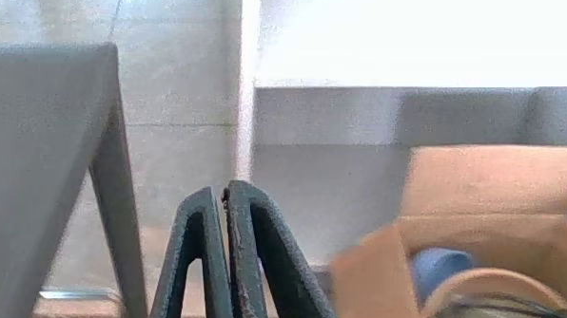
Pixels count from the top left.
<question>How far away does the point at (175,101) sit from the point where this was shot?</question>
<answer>The depth is 1597 mm.</answer>
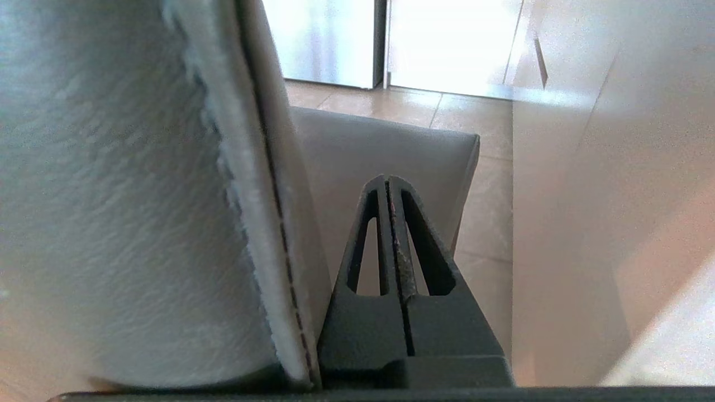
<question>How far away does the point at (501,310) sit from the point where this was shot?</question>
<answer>The depth is 910 mm.</answer>
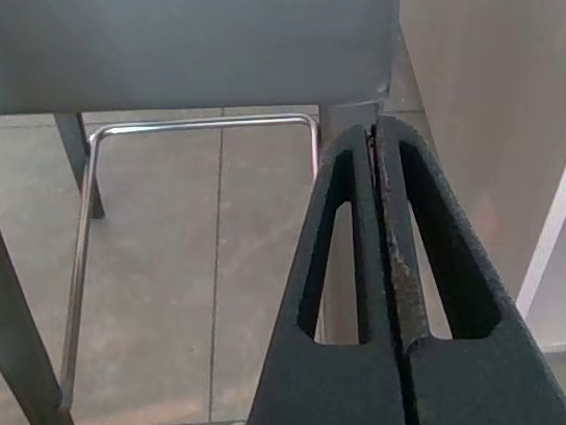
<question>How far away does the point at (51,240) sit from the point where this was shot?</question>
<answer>The depth is 1104 mm.</answer>
